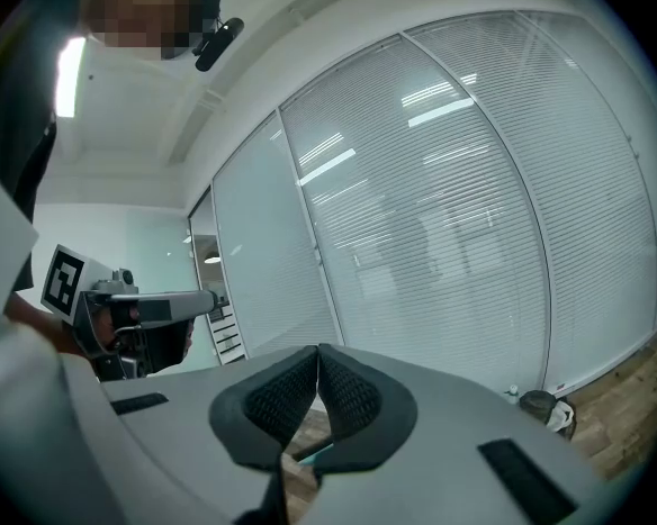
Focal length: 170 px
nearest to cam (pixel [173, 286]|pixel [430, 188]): pixel [430, 188]
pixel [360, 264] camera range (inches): 34.6
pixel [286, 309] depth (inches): 45.0
